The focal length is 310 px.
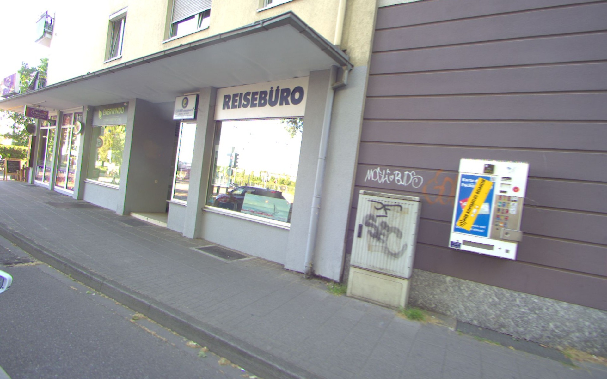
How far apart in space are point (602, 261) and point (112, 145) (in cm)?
1288

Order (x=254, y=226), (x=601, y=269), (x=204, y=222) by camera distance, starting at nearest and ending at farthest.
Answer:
(x=601, y=269) → (x=254, y=226) → (x=204, y=222)

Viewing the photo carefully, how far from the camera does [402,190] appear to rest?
4.20 m

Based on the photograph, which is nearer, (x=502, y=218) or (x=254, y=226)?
(x=502, y=218)

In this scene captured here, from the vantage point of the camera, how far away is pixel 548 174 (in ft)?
11.3

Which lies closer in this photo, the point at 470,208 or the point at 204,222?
the point at 470,208

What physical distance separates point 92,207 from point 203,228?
17.9 feet

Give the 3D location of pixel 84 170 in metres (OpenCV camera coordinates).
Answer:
(-7.64, -0.93, 10.80)

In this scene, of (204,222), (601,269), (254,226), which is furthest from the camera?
(204,222)

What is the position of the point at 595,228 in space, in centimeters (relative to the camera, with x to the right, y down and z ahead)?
(305, 31, 328)

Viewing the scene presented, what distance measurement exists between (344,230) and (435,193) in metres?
1.31

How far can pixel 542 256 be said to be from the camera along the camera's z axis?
3.47 meters

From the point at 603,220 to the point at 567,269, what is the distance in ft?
1.97

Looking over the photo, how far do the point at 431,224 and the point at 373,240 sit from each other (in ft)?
2.53

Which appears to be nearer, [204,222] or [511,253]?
[511,253]

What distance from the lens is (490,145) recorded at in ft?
12.3

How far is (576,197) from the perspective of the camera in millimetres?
3354

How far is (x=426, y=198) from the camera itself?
4074 millimetres

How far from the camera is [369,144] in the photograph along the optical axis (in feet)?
14.5

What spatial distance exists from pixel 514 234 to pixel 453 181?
901mm

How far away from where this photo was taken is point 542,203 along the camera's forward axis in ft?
11.4

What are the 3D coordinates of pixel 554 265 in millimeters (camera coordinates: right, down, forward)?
(2728, 712, 3411)

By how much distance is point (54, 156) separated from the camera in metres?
12.6
